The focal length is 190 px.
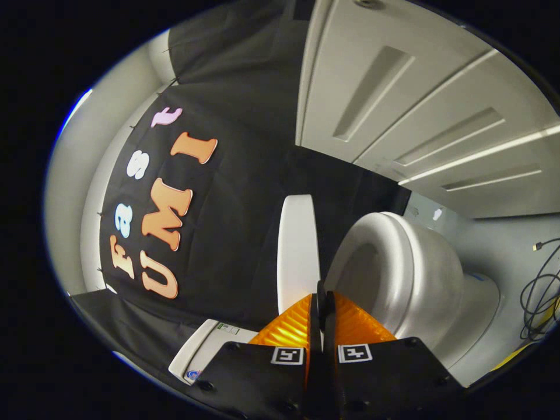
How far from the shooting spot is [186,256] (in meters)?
1.16

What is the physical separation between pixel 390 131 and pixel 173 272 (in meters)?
1.50

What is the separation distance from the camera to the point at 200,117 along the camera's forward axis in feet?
3.73

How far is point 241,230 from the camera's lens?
1.14 m

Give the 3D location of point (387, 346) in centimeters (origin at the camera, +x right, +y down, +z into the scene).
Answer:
(4.3, 7.1, 5.3)

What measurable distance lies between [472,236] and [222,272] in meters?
1.33

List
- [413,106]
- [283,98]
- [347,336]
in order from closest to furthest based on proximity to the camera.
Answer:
[347,336], [413,106], [283,98]

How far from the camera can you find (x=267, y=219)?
1.12 metres

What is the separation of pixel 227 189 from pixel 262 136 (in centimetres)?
42.5

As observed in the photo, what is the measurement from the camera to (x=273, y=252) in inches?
44.74

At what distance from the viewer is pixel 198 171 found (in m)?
1.13

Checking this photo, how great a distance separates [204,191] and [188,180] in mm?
150

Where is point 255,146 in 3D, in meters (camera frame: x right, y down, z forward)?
(-0.167, -0.443, 1.109)

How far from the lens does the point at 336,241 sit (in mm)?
1114

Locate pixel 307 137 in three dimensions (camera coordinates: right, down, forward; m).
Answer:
(0.056, -0.193, 0.410)

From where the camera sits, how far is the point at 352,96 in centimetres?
21.1

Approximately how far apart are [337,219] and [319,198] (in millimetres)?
183

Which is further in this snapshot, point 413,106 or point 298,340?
point 413,106

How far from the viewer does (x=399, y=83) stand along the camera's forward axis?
0.461 ft

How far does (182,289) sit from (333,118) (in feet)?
4.89

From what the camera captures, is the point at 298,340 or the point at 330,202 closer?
the point at 298,340

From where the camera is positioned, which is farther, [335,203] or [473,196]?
[335,203]

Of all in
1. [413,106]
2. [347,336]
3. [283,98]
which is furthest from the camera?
[283,98]
